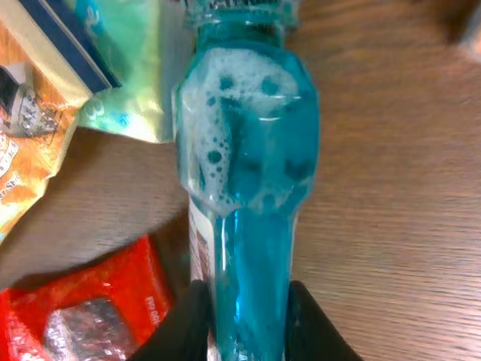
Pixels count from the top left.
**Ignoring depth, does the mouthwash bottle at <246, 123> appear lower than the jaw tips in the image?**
no

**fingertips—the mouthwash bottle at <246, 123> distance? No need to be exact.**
approx. 2 inches

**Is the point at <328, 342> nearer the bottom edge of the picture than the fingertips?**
yes

